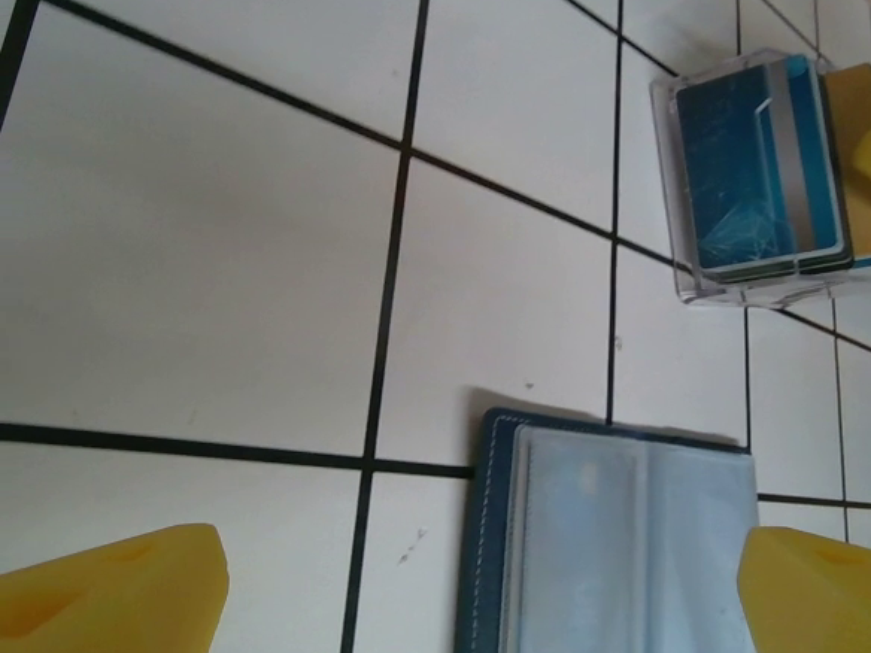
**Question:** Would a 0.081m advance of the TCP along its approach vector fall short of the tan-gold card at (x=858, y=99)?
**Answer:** Yes

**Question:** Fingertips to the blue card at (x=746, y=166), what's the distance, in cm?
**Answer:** Around 22.9cm

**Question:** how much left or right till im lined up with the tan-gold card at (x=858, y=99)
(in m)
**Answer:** 0.162m to the right

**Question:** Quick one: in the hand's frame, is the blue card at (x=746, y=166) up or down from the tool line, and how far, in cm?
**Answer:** 2.6cm up

